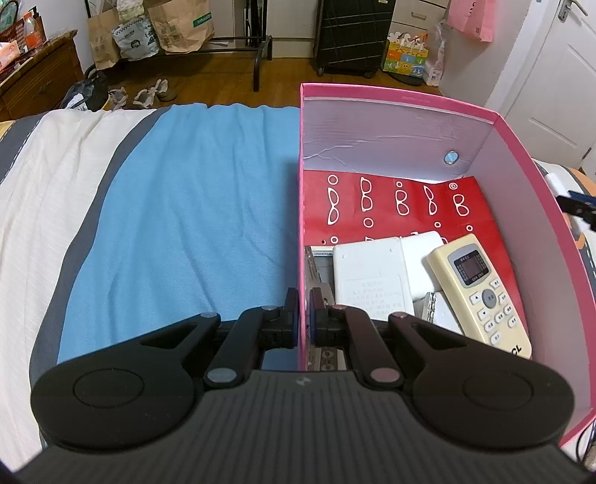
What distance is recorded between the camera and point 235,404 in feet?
0.167

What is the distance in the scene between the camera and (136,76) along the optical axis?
46.62 inches

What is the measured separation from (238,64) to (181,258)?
1438mm

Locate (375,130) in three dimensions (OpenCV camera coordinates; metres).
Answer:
(0.070, -0.097, 0.246)

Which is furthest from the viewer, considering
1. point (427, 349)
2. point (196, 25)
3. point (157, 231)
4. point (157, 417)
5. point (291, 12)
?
point (291, 12)

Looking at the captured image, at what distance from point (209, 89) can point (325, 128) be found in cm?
115.5

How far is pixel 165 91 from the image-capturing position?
1048 millimetres

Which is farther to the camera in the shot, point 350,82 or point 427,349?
point 350,82

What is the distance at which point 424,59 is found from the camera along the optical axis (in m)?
1.288

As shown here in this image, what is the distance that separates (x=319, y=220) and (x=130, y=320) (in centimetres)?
18.8

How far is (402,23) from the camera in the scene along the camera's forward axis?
3.875ft

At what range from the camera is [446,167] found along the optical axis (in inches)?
10.94

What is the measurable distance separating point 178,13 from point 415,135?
4.087 feet

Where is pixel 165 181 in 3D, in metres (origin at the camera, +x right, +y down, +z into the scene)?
(-0.147, -0.057, 0.277)

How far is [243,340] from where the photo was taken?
7.7cm

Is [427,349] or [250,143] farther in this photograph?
[250,143]

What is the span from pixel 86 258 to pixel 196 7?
130.7cm

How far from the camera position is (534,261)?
177 mm

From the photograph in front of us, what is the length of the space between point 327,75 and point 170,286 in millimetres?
1404

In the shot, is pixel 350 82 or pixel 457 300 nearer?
pixel 457 300

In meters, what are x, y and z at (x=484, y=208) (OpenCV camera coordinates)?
(0.190, -0.026, 0.244)

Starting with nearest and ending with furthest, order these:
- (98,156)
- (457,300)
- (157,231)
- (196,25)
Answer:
(457,300) < (157,231) < (98,156) < (196,25)

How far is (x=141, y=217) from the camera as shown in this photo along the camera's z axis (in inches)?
9.83
